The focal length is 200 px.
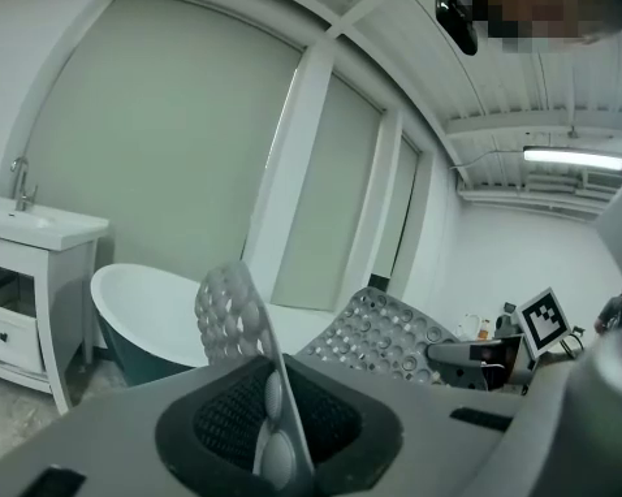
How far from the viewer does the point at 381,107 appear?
182.7cm

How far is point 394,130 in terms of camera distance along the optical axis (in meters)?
1.764

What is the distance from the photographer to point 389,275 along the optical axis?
2348 mm

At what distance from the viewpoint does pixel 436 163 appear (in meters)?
2.321

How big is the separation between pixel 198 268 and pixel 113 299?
2.126 feet

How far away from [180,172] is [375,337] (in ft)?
3.941

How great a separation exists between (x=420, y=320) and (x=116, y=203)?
52.88 inches

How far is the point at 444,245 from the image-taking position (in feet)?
8.912

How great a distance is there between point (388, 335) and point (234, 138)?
1288mm

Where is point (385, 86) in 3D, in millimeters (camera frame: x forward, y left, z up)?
(1601, -786, 1543)

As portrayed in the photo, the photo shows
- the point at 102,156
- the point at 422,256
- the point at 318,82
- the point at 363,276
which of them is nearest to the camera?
the point at 102,156

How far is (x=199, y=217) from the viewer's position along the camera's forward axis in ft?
3.402

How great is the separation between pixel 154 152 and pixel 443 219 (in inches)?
126.56

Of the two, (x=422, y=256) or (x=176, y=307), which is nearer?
(x=176, y=307)

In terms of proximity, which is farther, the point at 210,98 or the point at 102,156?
the point at 210,98

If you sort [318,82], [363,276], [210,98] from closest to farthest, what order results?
[210,98] < [318,82] < [363,276]

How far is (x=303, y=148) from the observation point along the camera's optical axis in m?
1.233

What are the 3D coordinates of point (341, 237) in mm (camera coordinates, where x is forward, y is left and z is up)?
(1734, -267, 96)

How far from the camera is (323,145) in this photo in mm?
1488

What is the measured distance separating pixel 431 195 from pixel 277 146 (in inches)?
78.70

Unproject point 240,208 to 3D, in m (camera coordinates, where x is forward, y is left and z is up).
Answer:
(1.181, 0.445, 0.258)

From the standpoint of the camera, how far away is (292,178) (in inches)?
47.78
